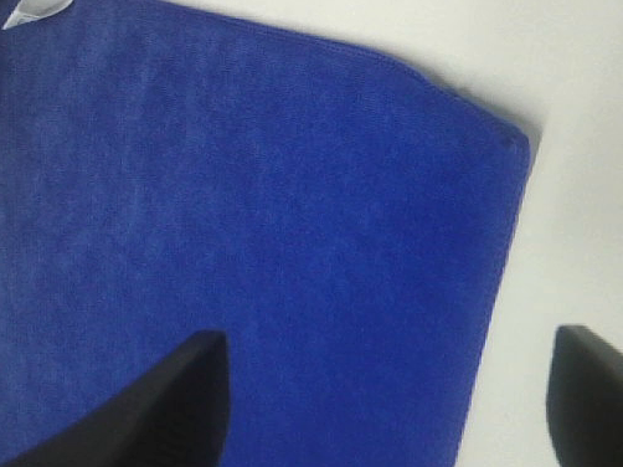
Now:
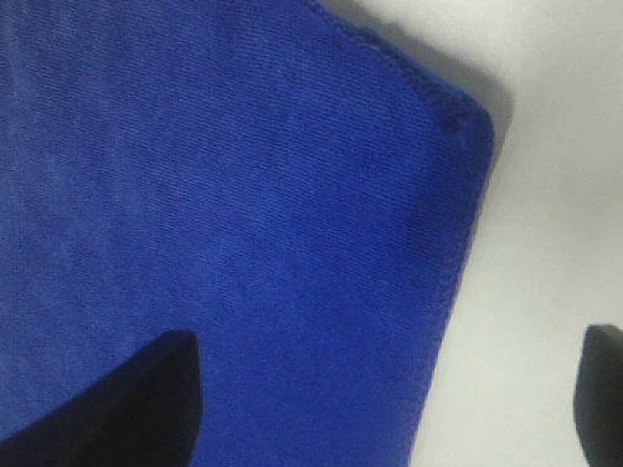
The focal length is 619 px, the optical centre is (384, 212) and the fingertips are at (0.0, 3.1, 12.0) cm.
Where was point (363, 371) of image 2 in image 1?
[434, 335]
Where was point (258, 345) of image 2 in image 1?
[358, 318]
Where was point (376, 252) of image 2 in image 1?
[449, 239]
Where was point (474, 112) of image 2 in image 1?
[519, 135]
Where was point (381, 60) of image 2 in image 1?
[457, 107]
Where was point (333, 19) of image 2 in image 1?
[428, 83]
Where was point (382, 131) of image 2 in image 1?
[455, 154]
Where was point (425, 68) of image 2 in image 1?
[487, 110]
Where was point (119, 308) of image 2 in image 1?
[248, 300]
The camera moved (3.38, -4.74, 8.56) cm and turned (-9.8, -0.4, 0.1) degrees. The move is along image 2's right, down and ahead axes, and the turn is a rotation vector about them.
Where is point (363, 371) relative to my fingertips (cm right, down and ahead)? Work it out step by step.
In image 1: (434, 335)
Lens distortion: small
Without the rotation = (434, 335) rotated by (9.8, 0.4, -0.1) degrees = (437, 227)
Disparity in y = 227 - 371 = -144 px
Pixels from centre = 227 - 212 = 15 px
Depth = (focal length * move down - pixels from centre * move ahead) / disparity = (619 * (-4.74) - 15 * 8.56) / (-144) = (-2934.06 - 128.4) / (-144) = -3062.46 / (-144) = 21.3 cm
Right of the camera = (x - centre x) * depth / focal length = (363 - 384) * 21.3 / 619 = -0.7 cm
Down from the camera = (y - centre y) * depth / focal length = (371 - 212) * 21.3 / 619 = 5.5 cm
From the fingertips = (right, down, depth) - fingertips = (-0.7, 5.5, 21.3) - (0.0, 3.1, 12.0) = (-0.7, 2.4, 9.3) cm
Between the fingers? no
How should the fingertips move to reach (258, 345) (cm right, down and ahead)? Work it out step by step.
In image 1: (358, 318)
Lens distortion: small
Without the rotation = (358, 318) rotated by (9.8, 0.4, -0.1) degrees = (363, 211)
Disparity in y = 211 - 345 = -134 px
Pixels from centre = 211 - 212 = -1 px
Depth = (focal length * move down - pixels from centre * move ahead) / disparity = (619 * (-4.74) - (-1) * 8.56) / (-134) = (-2934.06 - (-8.56)) / (-134) = -2925.5 / (-134) = 21.8 cm
Right of the camera = (x - centre x) * depth / focal length = (258 - 384) * 21.8 / 619 = -4.4 cm
Down from the camera = (y - centre y) * depth / focal length = (345 - 212) * 21.8 / 619 = 4.7 cm
From the fingertips = (right, down, depth) - fingertips = (-4.4, 4.7, 21.8) - (0.0, 3.1, 12.0) = (-4.4, 1.6, 9.8) cm
Between the fingers? no
